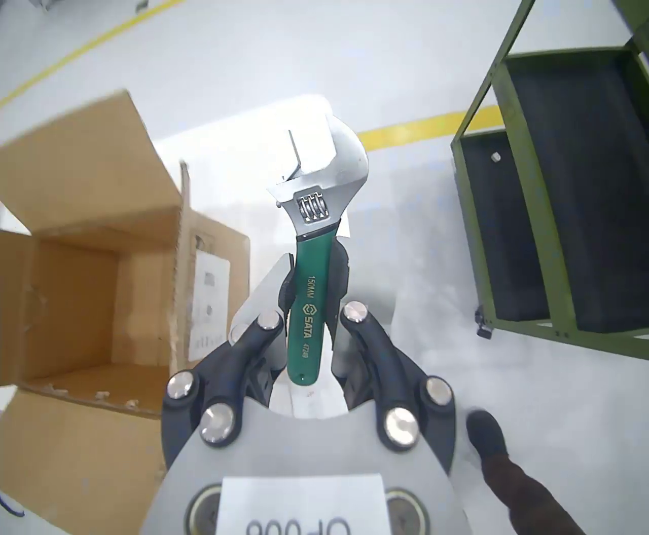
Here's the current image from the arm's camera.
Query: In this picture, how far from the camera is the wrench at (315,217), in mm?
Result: 119
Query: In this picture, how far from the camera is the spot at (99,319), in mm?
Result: 444
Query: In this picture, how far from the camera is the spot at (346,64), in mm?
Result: 1159
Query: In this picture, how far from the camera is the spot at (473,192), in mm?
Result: 813
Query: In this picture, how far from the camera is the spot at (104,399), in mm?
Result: 278
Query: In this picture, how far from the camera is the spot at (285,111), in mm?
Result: 452
